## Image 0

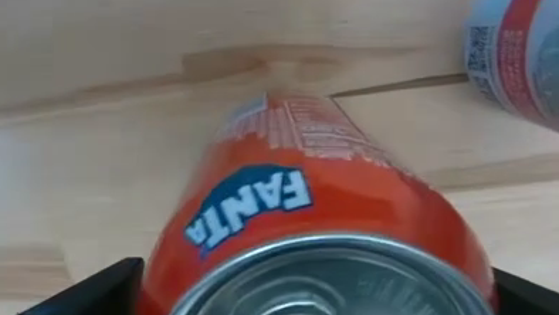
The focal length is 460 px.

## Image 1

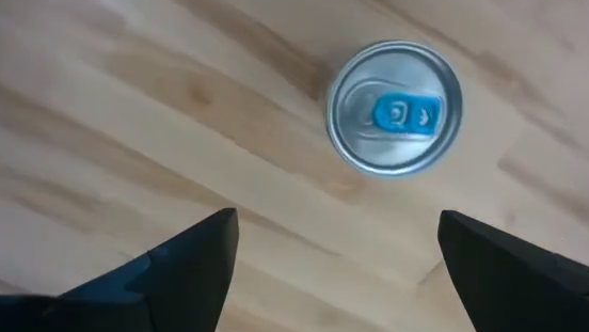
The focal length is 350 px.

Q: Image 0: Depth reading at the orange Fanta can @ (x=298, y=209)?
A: 7 cm from the camera.
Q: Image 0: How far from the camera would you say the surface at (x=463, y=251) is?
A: Maybe 7 cm.
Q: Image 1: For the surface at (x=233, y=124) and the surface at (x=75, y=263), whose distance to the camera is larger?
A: The surface at (x=75, y=263), by depth.
